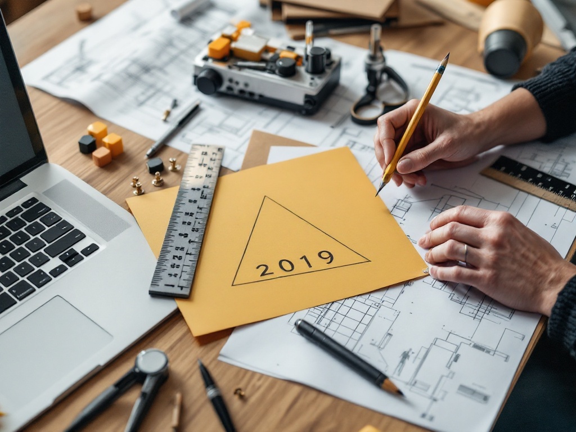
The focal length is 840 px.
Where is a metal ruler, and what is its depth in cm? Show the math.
Position in the image: (187, 223)
Edges: (167, 295), (209, 146)
Size in pixels = √((209 - 167)² + (295 - 146)²) = 155 px
Physical size ≈ 14.1 cm
Distance = focal length × physical size / size in pixels = 840 × 14.1 / 155 = 76.4 cm
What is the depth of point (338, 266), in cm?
73.9
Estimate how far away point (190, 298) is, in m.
0.715
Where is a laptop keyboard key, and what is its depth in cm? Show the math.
Position in the image: (64, 242)
Edges: (46, 253), (82, 232)
Size in pixels = √((82 - 46)² + (253 - 232)²) = 42 px
Physical size ≈ 3.7 cm
Distance = focal length × physical size / size in pixels = 840 × 3.7 / 42 = 74.0 cm
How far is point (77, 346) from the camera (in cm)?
68.2
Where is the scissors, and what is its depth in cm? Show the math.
Position in the image: (378, 81)
Edges: (374, 123), (379, 24)
Size in pixels = √((379 - 374)² + (123 - 24)²) = 99 px
Physical size ≈ 10.9 cm
Distance = focal length × physical size / size in pixels = 840 × 10.9 / 99 = 92.5 cm
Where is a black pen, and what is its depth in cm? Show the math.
Position in the image: (345, 356)
Edges: (296, 322), (403, 394)
Size in pixels = √((403 - 296)² + (394 - 322)²) = 129 px
Physical size ≈ 10.4 cm
Distance = focal length × physical size / size in pixels = 840 × 10.4 / 129 = 67.7 cm
